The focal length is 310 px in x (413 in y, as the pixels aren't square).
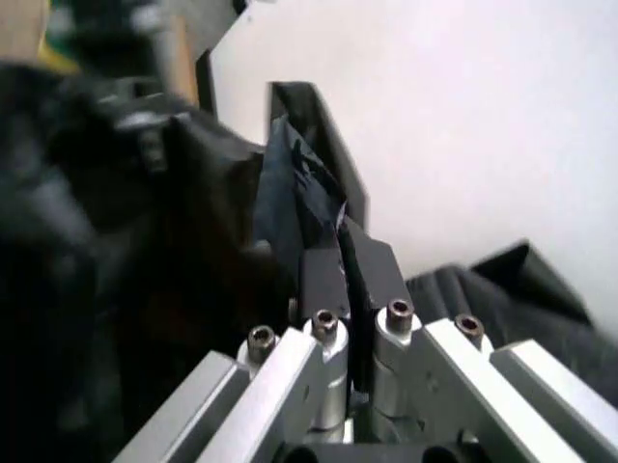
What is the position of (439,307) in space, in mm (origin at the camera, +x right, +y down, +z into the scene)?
(154, 63, 355)

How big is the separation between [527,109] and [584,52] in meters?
0.08

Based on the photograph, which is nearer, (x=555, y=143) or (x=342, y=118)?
(x=555, y=143)

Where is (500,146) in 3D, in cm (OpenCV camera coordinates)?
(27.4, -9.2, 43.3)

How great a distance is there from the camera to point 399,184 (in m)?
0.50

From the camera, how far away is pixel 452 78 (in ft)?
1.59

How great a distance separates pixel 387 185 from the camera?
1.676ft

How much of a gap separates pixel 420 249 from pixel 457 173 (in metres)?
0.10

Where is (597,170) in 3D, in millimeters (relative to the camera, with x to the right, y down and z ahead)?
(354, -58, 373)

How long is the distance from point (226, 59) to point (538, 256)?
73.2 cm

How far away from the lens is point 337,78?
603 millimetres

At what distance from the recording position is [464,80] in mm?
476

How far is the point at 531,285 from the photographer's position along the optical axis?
343 mm

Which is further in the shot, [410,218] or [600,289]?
[410,218]

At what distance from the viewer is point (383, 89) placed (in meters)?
0.55

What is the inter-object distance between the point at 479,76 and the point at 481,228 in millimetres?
176

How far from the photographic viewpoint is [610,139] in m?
0.37

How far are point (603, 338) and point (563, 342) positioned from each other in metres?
0.04

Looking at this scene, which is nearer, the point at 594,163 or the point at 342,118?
the point at 594,163

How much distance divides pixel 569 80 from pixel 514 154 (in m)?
0.10

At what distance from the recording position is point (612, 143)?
0.37m
